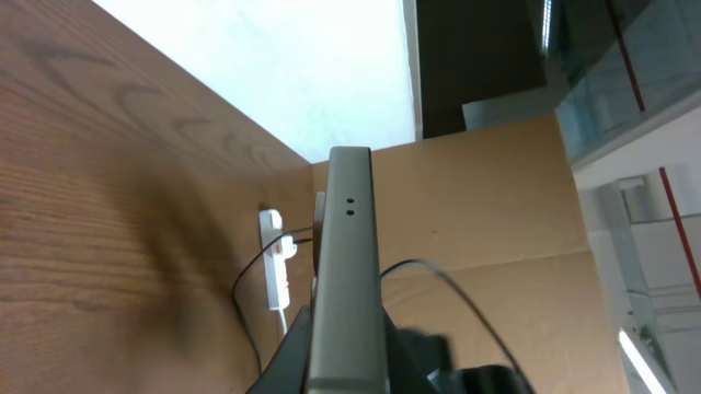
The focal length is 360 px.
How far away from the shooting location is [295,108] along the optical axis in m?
0.787

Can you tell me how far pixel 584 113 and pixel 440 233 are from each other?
111.13 inches

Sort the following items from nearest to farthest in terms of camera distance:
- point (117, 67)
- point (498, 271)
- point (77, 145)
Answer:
point (77, 145)
point (117, 67)
point (498, 271)

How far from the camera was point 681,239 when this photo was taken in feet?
9.562

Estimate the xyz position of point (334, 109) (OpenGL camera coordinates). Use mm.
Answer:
(-43, 202, -824)

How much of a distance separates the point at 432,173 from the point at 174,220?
786 mm

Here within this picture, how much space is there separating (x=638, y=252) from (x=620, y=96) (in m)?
1.317

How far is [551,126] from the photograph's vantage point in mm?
1026

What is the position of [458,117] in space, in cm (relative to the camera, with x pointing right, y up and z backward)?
(31.2, 23.7, -105.7)

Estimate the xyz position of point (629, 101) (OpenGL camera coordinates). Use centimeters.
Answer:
(207.9, 72.6, -265.4)

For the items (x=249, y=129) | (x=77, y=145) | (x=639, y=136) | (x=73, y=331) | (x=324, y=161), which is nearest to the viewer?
(x=73, y=331)

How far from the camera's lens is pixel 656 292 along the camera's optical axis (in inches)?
114.57

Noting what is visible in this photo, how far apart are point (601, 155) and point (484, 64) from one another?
238.6 cm

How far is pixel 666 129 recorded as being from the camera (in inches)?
88.33

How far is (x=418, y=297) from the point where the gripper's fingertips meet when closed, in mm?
1011

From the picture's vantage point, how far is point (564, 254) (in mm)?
980

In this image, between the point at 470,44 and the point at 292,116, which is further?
the point at 292,116

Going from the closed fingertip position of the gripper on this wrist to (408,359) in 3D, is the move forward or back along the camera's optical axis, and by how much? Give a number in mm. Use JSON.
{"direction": "back", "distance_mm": 29}

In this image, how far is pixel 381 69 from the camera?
679 millimetres

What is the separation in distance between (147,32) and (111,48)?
6.6 cm

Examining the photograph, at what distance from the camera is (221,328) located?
55.0 cm

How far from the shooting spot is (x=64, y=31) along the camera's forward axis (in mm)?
369

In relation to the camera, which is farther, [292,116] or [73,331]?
[292,116]

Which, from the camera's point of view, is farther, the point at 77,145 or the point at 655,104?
the point at 655,104

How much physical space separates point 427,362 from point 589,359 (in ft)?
2.986

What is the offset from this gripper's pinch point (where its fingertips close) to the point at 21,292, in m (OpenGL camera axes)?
(-0.272, -0.045, -0.195)

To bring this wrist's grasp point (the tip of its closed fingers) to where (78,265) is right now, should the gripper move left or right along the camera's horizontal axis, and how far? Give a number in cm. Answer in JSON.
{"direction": "left", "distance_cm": 26.5}
